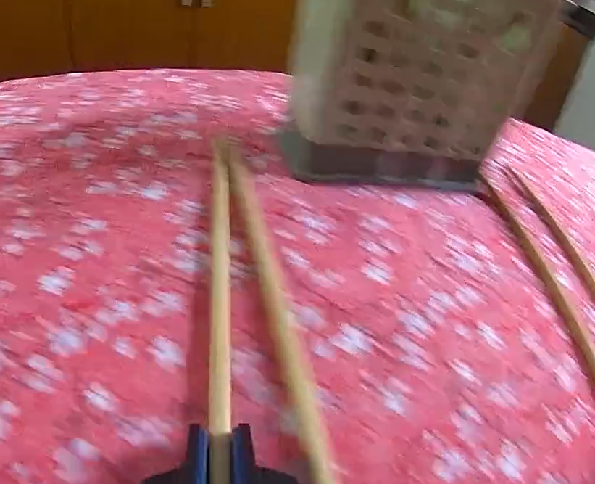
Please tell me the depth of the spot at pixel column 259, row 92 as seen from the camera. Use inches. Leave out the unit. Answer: 12.6
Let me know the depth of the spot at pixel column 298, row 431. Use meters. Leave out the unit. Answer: 0.131
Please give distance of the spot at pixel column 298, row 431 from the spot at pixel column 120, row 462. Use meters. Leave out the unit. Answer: 0.056
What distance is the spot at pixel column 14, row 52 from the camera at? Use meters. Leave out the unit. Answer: 1.112
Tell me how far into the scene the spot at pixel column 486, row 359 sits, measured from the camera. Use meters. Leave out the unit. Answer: 0.172
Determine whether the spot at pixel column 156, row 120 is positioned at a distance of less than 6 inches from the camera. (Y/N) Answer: N
